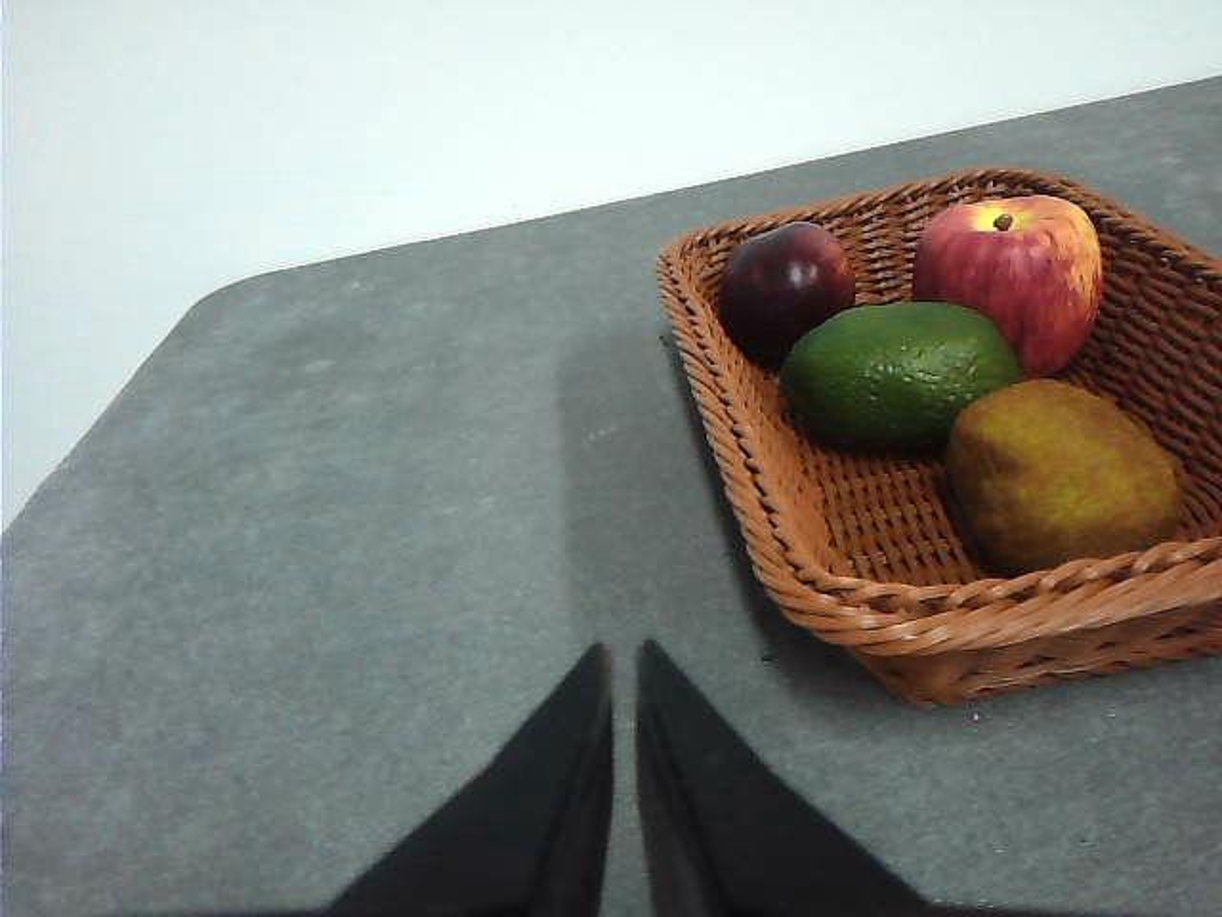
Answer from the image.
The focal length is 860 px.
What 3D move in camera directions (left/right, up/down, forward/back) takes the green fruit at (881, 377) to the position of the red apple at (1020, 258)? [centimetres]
right 5.7, up 4.6, forward 1.7

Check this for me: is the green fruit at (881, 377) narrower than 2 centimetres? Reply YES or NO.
NO.

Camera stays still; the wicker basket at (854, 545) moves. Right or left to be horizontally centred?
left

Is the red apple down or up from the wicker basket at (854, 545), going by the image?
up

